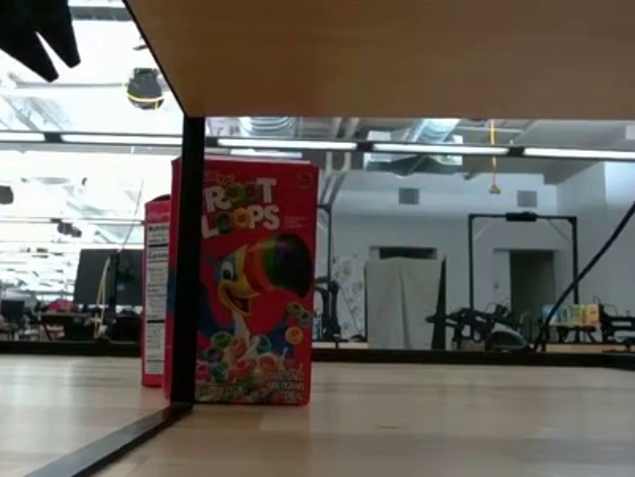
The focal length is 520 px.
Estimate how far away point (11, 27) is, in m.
0.448
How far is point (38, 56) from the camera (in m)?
0.459
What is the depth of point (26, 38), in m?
0.454
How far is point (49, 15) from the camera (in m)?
0.402
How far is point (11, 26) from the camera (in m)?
0.448
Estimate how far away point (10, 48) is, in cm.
44.9
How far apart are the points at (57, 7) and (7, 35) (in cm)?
7.5
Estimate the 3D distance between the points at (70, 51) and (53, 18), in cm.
2.6
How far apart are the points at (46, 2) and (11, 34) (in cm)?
7.1
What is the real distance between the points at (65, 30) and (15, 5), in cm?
4.1
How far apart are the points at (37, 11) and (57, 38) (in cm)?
2.2
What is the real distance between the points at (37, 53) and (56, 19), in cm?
6.6
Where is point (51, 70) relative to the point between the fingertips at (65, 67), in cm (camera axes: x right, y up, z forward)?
-2.0, 0.4, 1.6
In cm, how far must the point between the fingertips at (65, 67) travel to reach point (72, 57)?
3.1
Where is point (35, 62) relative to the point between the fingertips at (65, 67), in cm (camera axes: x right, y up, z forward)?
-3.0, 0.8, 0.8
